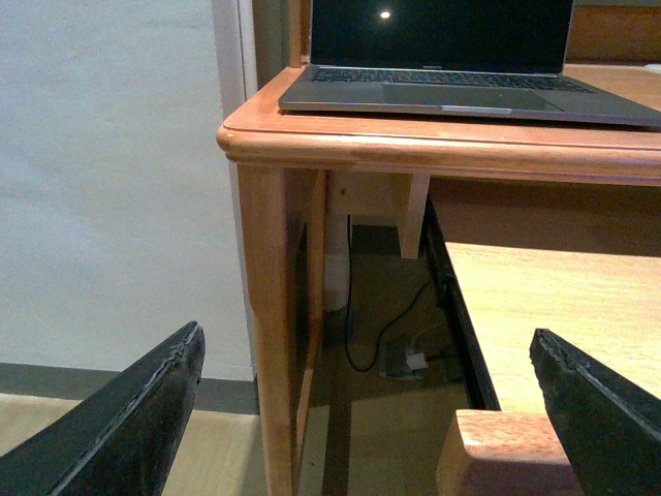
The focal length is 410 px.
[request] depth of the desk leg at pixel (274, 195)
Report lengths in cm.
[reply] 32.0 cm
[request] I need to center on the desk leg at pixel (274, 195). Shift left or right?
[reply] left
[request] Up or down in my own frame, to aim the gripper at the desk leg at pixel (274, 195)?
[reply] down
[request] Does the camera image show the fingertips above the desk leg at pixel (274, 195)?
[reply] no
